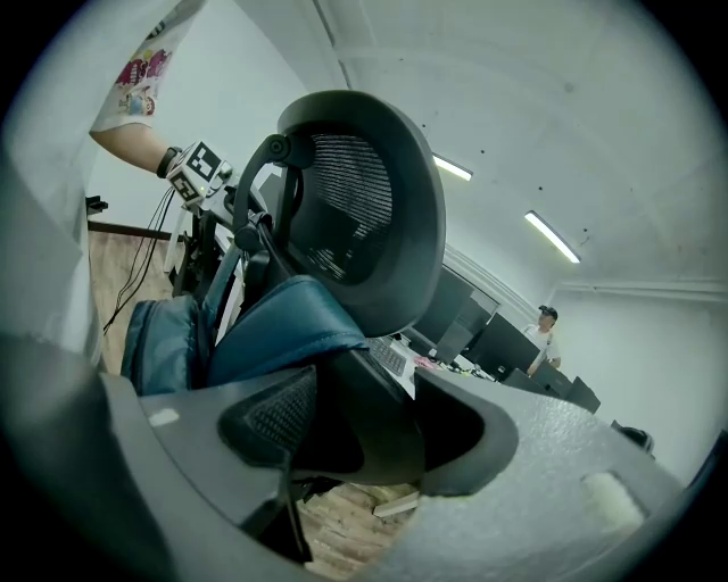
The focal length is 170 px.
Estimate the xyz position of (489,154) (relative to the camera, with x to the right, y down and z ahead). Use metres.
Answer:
(1.811, -1.919, 1.786)

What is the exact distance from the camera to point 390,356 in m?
0.63

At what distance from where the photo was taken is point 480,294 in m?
3.03

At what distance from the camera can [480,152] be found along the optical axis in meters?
1.87

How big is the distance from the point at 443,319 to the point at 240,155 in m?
2.58

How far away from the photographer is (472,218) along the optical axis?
270.7 cm

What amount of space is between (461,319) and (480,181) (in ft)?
8.98

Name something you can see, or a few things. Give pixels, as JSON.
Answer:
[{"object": "backrest", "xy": [365, 216]}]

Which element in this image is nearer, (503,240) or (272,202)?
(272,202)

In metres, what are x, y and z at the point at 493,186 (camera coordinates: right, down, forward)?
(2.145, -1.662, 2.238)

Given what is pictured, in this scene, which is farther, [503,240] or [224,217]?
[503,240]

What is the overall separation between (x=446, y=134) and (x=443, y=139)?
4.66 inches

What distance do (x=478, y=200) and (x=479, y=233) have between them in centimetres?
60.3

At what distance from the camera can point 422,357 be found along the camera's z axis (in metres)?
0.81

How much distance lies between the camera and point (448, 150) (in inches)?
86.30

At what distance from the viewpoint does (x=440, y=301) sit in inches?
27.74

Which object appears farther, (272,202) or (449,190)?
(449,190)

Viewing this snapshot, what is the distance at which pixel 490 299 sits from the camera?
297.5cm
